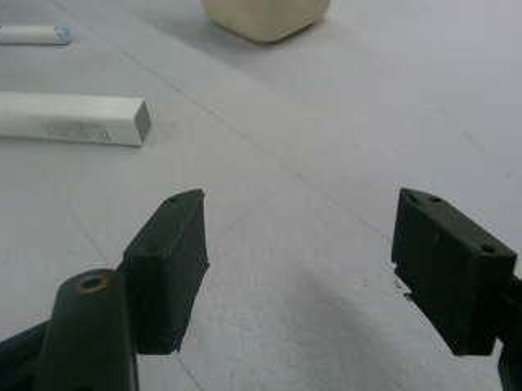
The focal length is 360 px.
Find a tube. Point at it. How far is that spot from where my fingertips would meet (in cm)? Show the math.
Where the fingertips would meet: at (296, 215), depth ≈ 11.2 cm
Tube: at (57, 118), depth ≈ 18.0 cm
Ahead = object depth - fingertip depth = 18.0 - 11.2 = 6.8 cm
Right of the fingertips ≈ -11.6 cm
Down from the fingertips ≈ -4.6 cm
Straight-line distance = sqrt(ahead^2 + right^2 + down^2) = sqrt(6.8^2 + (-11.6)^2 + (-4.6)^2) = 14.2 cm
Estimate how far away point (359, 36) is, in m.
0.262
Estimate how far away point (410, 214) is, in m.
0.090
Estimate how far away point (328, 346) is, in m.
0.125
